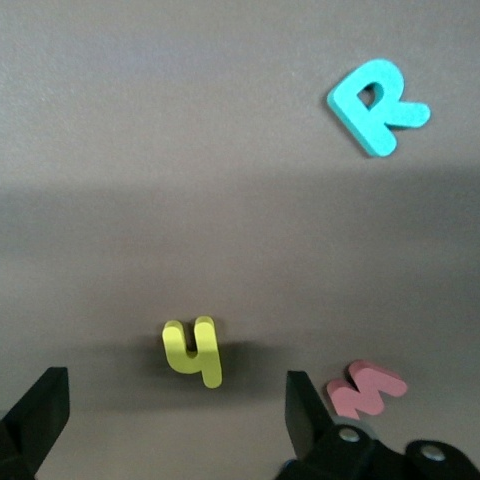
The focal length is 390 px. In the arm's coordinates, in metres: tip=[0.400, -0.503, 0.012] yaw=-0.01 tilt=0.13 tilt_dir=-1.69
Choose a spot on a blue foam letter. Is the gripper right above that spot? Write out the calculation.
Blue foam letter: pixel (369, 122)
Going straight down, the gripper lands at: (180, 373)
Gap right in the image: about 0.078 m
Gap up in the image: about 0.109 m
Image right, in the arm's axes = (cos(yaw), sin(yaw)) = (cos(-0.01), sin(-0.01)) = (1.000, -0.010)
Image up, in the arm's axes = (-sin(yaw), cos(yaw)) = (0.010, 1.000)
Move = gap right * image right + gap up * image up = 0.078 * (1.000, -0.010) + 0.109 * (0.010, 1.000) = (0.079, 0.108) m
Goal = tip + move = (0.400, -0.503) + (0.079, 0.108) = (0.479, -0.395) m
Distance to move = sqrt(0.079^2 + 0.108^2) = 0.134 m
Lined up (within 0.02 m)? 0.134 >= 0.02, so no
